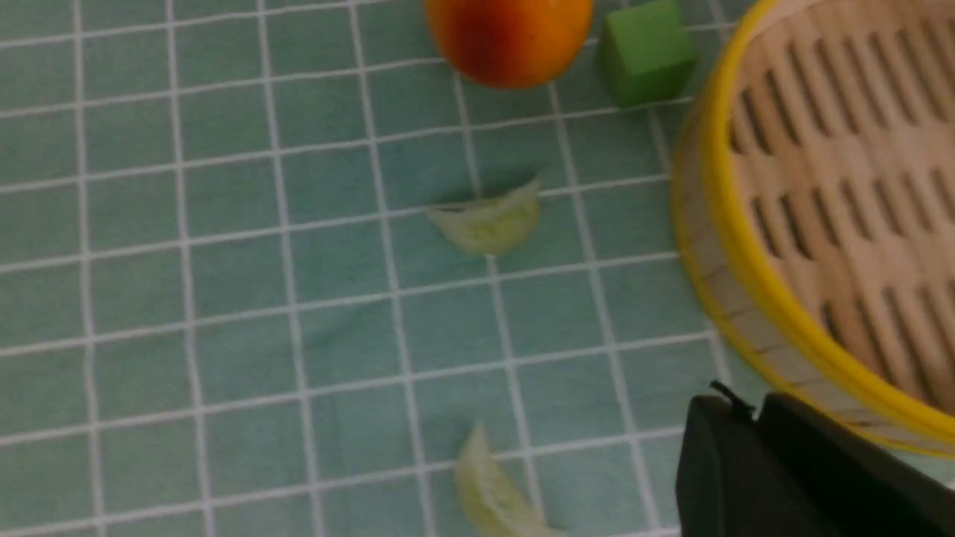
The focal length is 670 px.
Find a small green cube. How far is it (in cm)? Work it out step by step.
Location: (646, 48)
Endpoints: (599, 67), (692, 42)
Size in pixels = √((692 - 599)² + (67 - 42)²) = 96 px
Actual size ≈ 4.7 cm
Depth = focal length × actual size / size in pixels = 670 × 4.7 / 96 = 32.8 cm
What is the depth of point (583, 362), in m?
0.312
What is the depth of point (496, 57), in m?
0.308
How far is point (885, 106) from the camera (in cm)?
31.7
